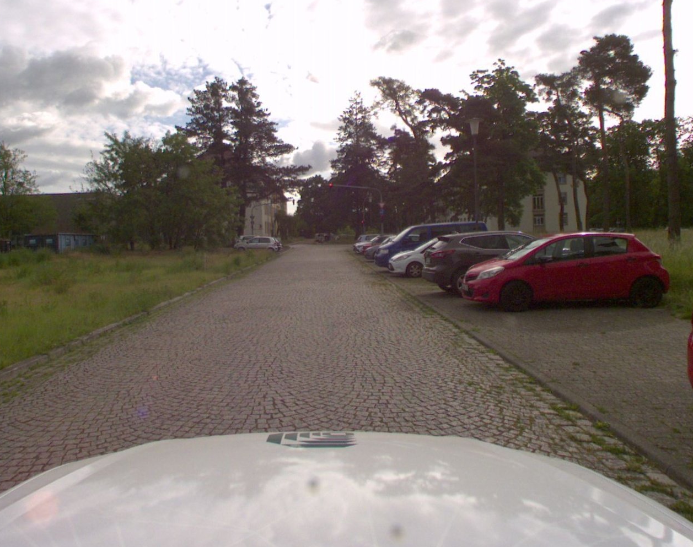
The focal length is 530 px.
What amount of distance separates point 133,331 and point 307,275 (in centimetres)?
1207

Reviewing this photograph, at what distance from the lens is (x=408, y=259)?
64.9 ft

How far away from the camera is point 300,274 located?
21408 mm

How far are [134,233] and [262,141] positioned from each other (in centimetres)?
2722

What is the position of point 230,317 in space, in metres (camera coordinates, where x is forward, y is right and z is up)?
(10.63, -2.36, -0.84)

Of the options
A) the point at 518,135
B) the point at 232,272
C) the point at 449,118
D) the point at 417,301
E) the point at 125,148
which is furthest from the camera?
the point at 518,135

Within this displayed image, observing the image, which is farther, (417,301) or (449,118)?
(449,118)

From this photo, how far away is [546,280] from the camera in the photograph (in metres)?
10.8

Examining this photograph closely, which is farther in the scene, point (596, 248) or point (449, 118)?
point (449, 118)

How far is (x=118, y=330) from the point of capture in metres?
9.46

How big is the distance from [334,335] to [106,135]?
137 ft

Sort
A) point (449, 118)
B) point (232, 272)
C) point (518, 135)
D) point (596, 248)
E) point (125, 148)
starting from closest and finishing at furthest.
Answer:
point (596, 248), point (232, 272), point (125, 148), point (449, 118), point (518, 135)

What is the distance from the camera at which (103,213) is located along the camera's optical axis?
43092 mm

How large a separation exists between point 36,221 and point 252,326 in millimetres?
70082

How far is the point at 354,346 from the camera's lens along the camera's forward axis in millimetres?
7550

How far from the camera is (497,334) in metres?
8.54

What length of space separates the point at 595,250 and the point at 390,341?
21.8ft

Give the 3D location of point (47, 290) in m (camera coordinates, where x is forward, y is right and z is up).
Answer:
(15.55, -9.08, -0.51)

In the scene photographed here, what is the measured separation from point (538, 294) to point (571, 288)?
636 mm

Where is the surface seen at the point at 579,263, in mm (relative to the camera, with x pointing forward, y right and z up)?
(10798, 4467, 218)

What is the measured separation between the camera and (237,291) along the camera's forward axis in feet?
51.0

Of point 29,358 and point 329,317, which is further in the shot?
point 329,317

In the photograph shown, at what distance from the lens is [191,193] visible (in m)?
41.6
